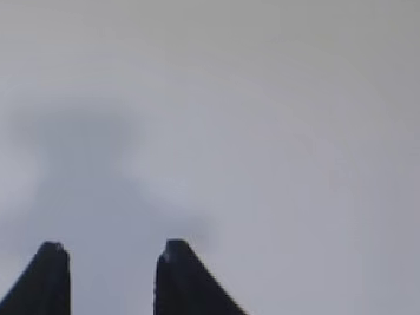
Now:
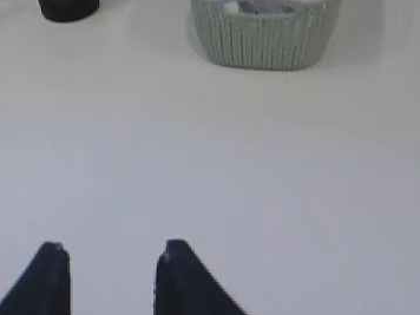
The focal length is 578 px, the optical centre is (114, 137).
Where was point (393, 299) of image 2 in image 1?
[339, 272]
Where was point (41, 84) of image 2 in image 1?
out of view
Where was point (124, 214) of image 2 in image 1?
[67, 172]
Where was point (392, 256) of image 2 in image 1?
[342, 223]
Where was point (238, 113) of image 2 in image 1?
[192, 32]
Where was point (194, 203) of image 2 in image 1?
[142, 158]
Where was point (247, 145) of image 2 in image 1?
[201, 79]
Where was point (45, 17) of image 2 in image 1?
out of view
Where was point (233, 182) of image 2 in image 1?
[184, 129]
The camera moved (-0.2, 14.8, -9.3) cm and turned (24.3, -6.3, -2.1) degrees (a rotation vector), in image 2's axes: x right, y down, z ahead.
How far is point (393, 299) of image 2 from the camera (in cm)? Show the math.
In image 1: (339, 272)
Lens distortion: small
With the camera's turn undone = (339, 272) rotated by (-24.3, 6.3, 2.1) degrees = (470, 613)
Parallax in y = 613 − 299 = 314 px
Pixels from centre = 613 − 137 = 476 px
Depth = (focal length × move down − pixels from centre × move ahead) / parallax = (578 × 14.8 − 476 × (-9.3)) / 314 = (8554.4 − (-4426.8)) / 314 = 12981.2 / 314 = 41.3 cm
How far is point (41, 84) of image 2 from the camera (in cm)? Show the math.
In image 1: out of view, so can't triangulate
Depth ≈ 65.8 cm
